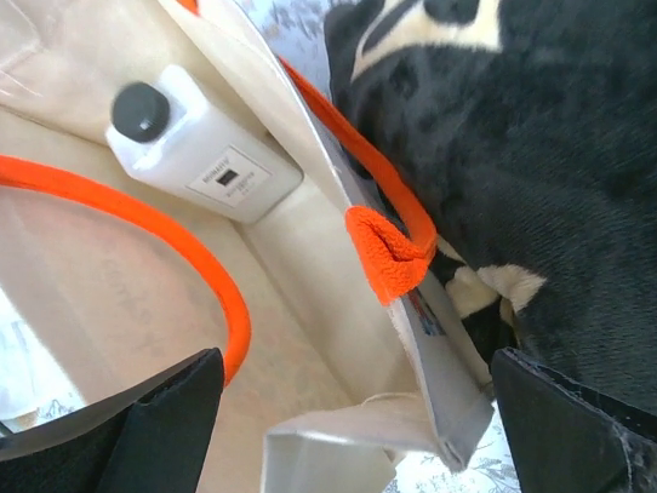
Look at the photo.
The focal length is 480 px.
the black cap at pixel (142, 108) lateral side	Left.
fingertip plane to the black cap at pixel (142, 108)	19.6 centimetres.
